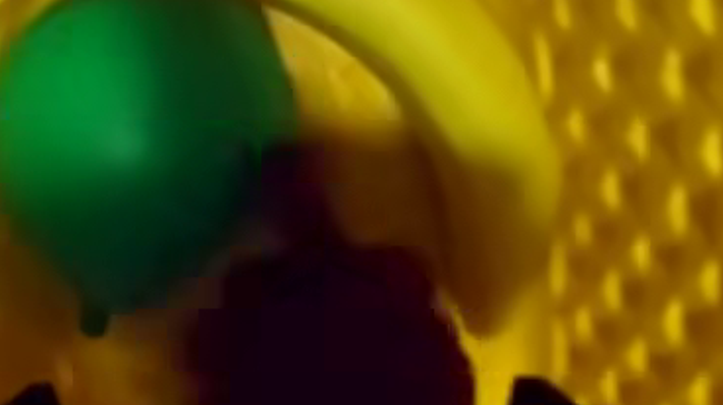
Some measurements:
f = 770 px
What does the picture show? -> A blurry close-up of a rounded green object, a banana and a dark purplish object in what looks like a yellow textured basket.
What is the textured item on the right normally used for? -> Holding or carrying things
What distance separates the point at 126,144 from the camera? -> around 12.4 cm
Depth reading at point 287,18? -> around 16.9 cm
